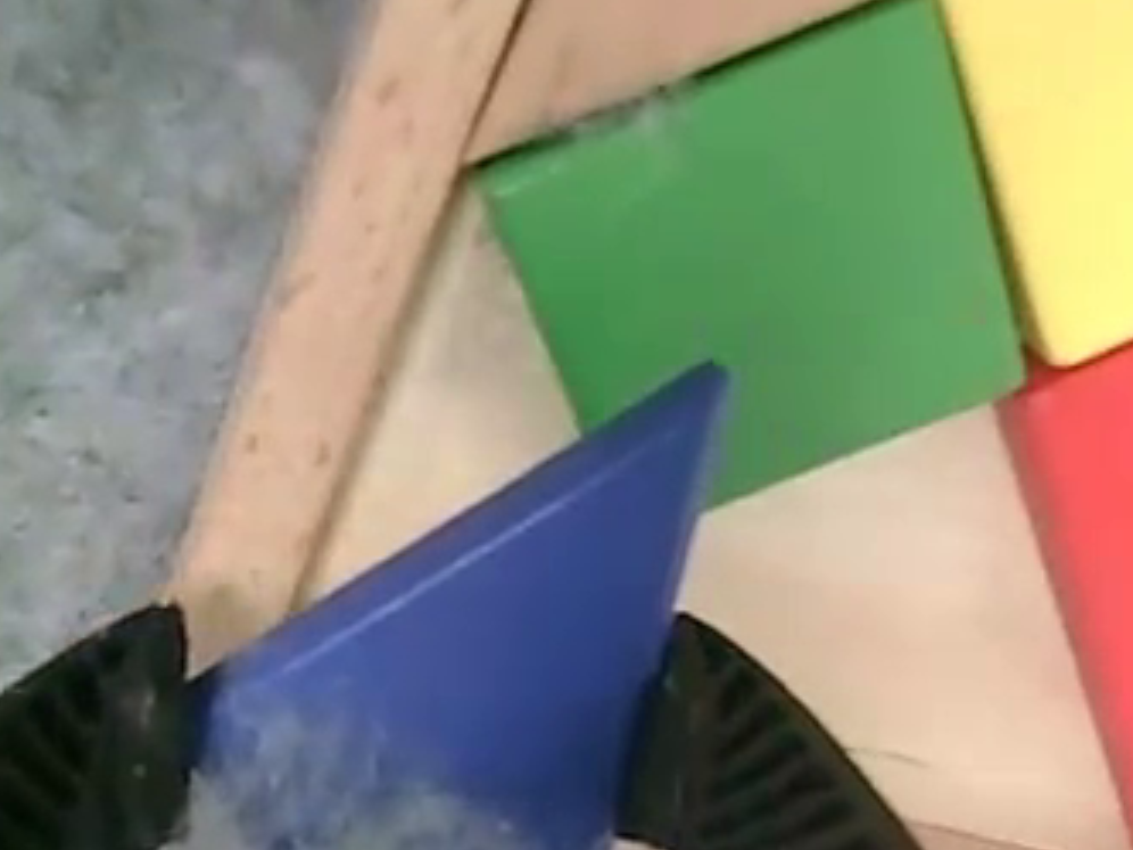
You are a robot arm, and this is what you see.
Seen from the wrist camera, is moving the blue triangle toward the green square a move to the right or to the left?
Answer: right
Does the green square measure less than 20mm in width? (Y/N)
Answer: N
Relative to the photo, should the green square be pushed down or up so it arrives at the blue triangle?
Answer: down
